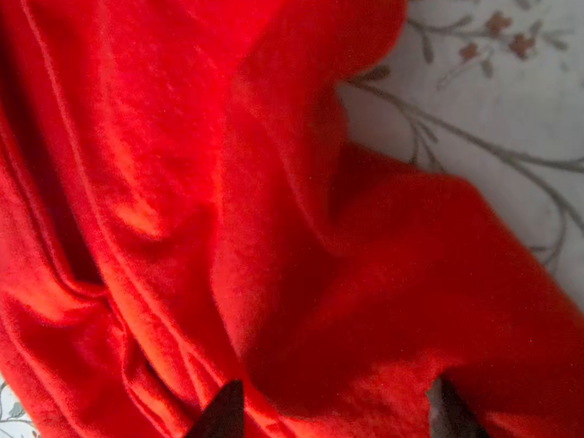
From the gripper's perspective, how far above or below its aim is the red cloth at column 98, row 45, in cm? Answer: 7.8 up
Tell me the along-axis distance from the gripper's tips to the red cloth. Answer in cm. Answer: 3.8
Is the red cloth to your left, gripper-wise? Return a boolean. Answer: True
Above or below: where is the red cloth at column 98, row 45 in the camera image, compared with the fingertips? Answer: Above
